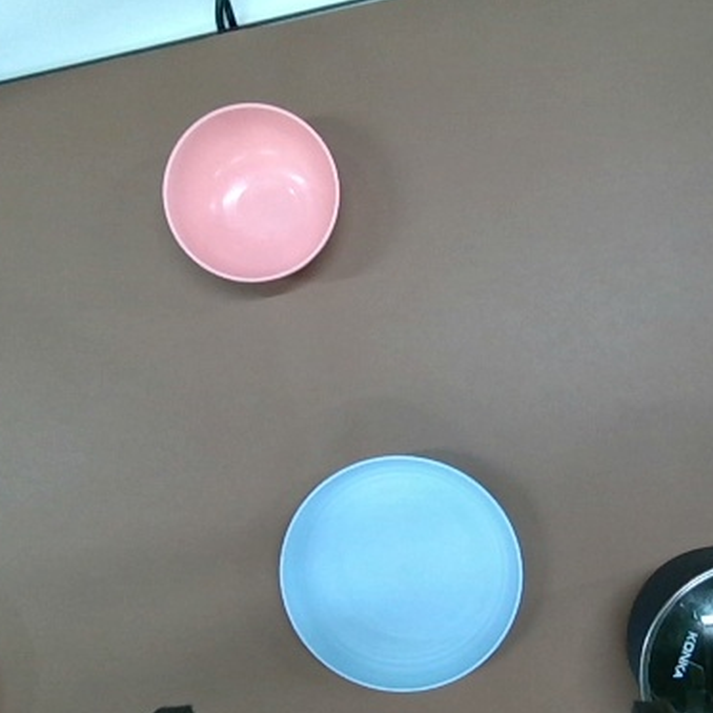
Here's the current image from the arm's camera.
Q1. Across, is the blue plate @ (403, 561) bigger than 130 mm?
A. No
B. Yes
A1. B. Yes

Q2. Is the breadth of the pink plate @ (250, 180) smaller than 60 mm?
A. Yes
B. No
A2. B. No

